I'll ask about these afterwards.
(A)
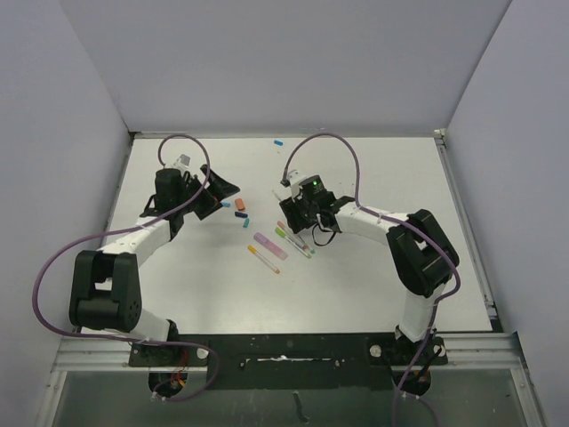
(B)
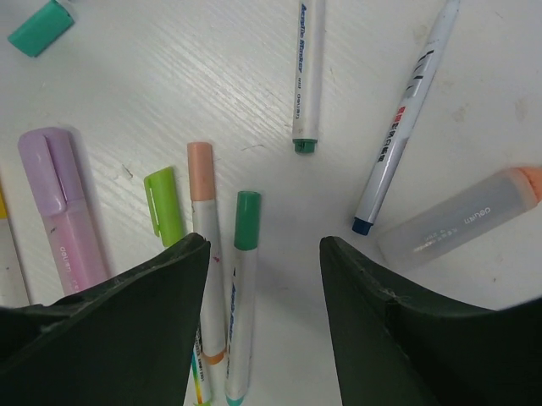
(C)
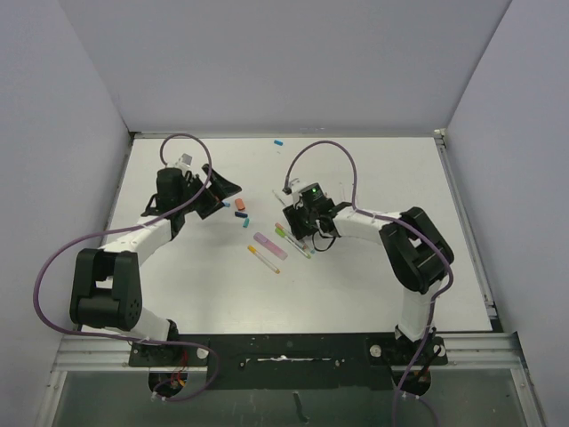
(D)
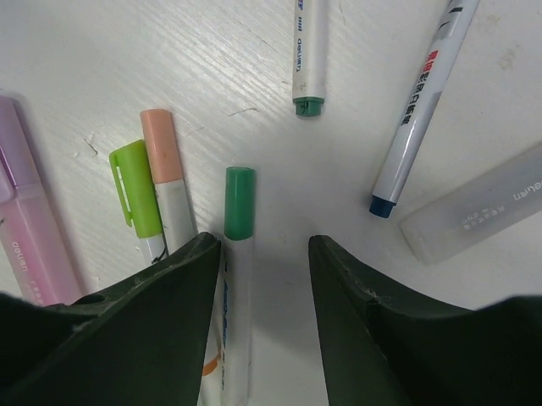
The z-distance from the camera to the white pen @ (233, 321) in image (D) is 15 centimeters.
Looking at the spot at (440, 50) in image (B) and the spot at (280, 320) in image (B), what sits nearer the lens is the spot at (440, 50) in image (B).
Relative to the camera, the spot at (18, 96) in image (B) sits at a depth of 18 centimeters.
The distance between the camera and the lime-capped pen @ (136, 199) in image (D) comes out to 14 centimeters.
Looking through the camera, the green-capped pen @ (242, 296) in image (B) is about 18 centimeters away.
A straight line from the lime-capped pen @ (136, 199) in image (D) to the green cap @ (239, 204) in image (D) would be 4 centimeters long.
